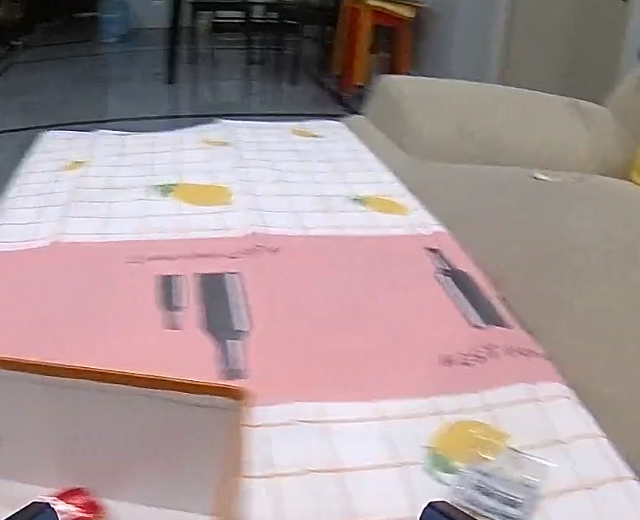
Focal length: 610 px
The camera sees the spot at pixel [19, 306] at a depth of 20.4 inches.
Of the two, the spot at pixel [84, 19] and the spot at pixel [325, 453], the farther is the spot at pixel [84, 19].
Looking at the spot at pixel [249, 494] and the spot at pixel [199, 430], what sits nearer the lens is the spot at pixel [199, 430].
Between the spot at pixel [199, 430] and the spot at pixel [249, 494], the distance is 3.6 inches.
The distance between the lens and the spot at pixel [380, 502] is 14.5 inches.
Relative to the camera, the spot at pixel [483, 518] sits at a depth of 13.7 inches.
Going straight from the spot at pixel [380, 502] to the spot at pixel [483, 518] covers 2.7 inches.
